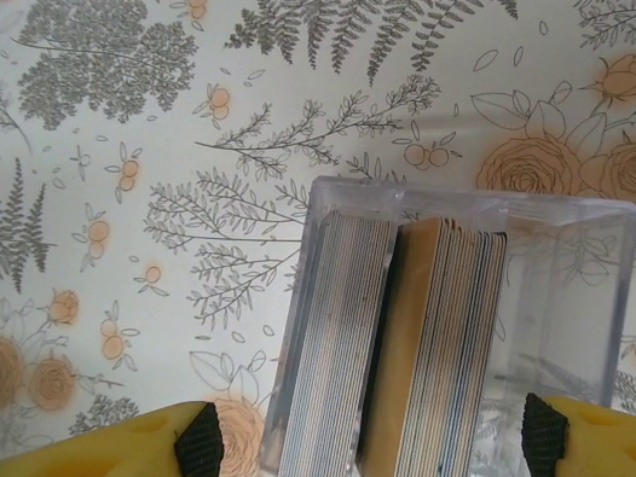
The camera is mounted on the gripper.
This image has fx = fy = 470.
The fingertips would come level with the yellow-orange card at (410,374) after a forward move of 0.031 m.
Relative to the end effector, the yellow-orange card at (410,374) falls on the right.
